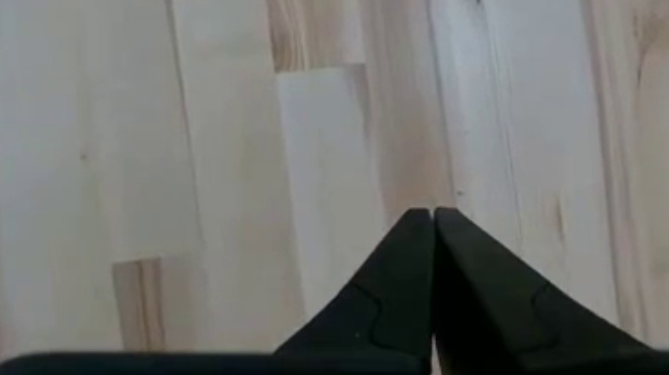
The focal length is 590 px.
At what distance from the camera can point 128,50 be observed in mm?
291

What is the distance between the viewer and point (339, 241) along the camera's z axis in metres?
0.295

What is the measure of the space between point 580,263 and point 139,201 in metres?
0.223

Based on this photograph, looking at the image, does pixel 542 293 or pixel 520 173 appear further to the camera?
pixel 520 173

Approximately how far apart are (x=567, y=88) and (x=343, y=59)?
11.6 centimetres

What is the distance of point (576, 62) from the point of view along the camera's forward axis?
11.37 inches

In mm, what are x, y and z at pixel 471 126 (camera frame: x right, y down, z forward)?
(70, -31, 291)

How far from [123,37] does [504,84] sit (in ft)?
0.630

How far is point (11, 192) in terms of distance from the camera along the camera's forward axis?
0.295 metres

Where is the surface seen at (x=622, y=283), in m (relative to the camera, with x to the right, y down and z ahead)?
(0.148, 0.049, 0.295)

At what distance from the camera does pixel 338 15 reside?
289 mm

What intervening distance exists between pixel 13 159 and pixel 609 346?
0.301m

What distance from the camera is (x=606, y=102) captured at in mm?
290

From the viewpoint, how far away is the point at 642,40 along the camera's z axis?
11.33 inches

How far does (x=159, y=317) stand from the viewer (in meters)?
0.298

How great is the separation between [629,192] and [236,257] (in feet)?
0.665

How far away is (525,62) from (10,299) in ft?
0.919

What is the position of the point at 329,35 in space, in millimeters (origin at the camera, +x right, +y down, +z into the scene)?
(-2, -77, 289)

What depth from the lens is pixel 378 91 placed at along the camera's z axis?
29.1 centimetres

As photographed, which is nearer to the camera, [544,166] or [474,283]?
[474,283]

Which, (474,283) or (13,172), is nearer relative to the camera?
(474,283)
